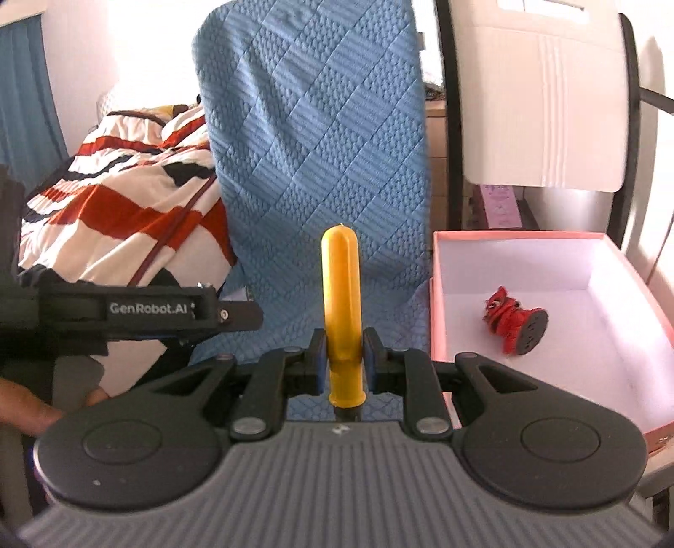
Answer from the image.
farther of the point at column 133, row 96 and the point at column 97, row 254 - The point at column 133, row 96.
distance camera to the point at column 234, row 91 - 428 mm.
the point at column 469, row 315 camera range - 454 mm.
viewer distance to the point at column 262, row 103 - 427 mm.
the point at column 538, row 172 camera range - 391 mm.
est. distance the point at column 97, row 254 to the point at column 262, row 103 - 366 mm.
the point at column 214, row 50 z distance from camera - 387 mm.
